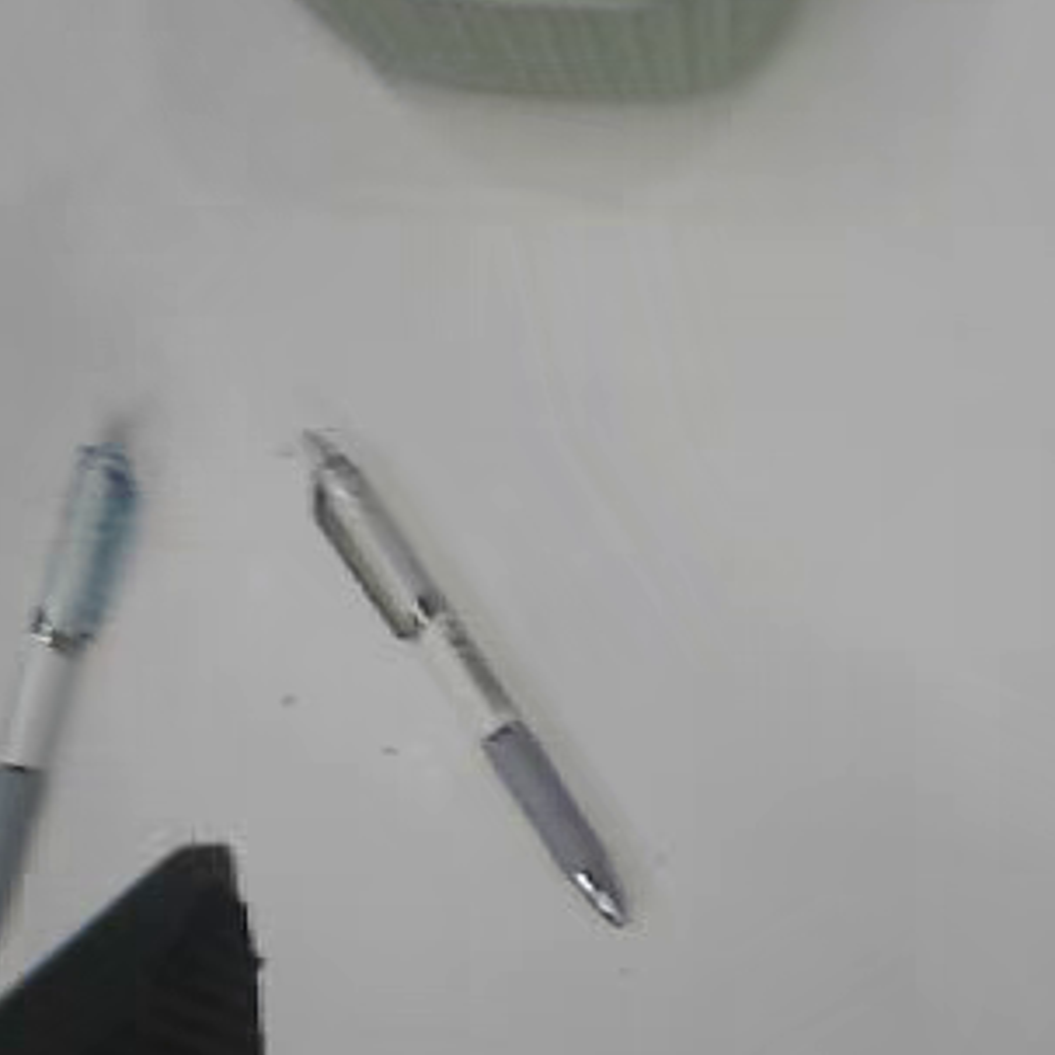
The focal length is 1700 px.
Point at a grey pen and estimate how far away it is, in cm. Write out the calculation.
Position in the image: (457, 673)
Edge pixels: (302, 442), (621, 920)
Size in pixels = √((621 - 302)² + (920 - 442)²) = 575 px
Actual size ≈ 15.0 cm
Distance from the camera = focal length × actual size / size in pixels = 1700 × 15.0 / 575 = 44.3 cm
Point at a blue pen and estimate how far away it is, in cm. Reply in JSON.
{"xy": [36, 701], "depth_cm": 43.7}
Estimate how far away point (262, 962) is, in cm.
42.9
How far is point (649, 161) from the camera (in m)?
0.462
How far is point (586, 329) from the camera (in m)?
0.454
